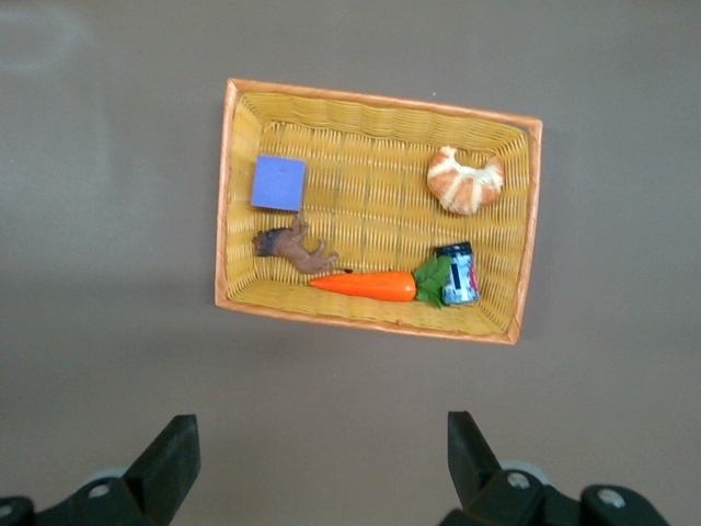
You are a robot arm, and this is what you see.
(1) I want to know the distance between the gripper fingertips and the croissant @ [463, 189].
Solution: 0.433 m in a straight line.
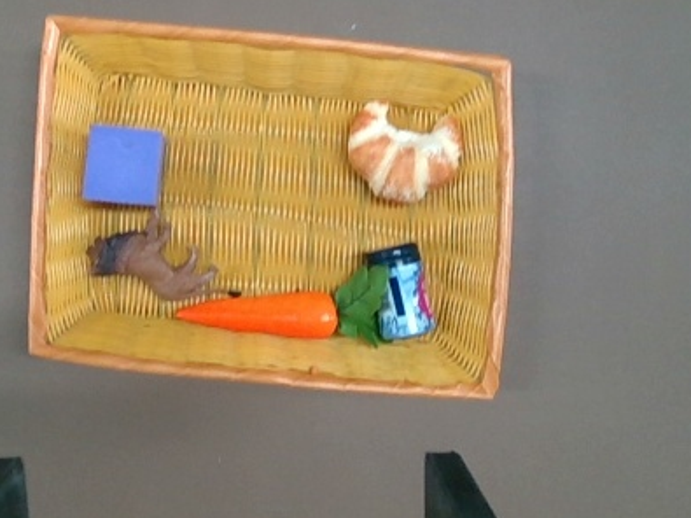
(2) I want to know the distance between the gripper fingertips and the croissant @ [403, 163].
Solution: 0.443 m in a straight line.
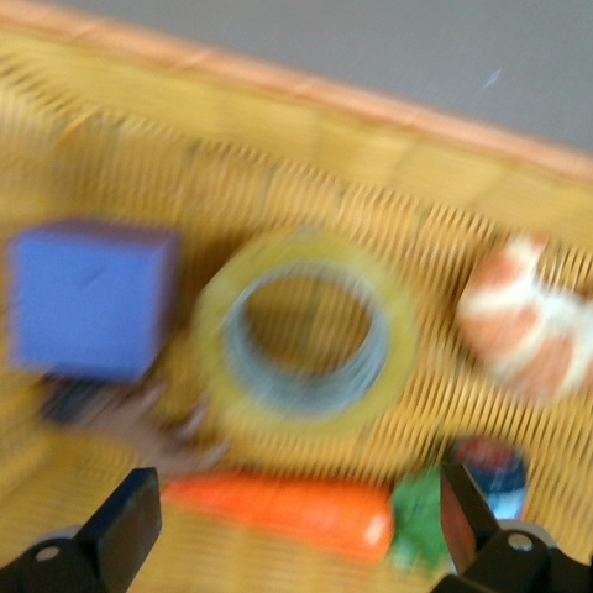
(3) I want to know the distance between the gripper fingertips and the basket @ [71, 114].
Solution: 0.210 m in a straight line.
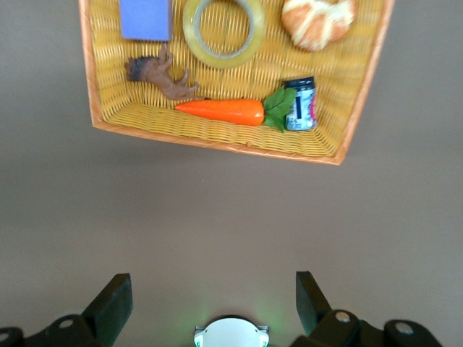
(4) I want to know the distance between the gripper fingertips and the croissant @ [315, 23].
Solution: 0.360 m in a straight line.
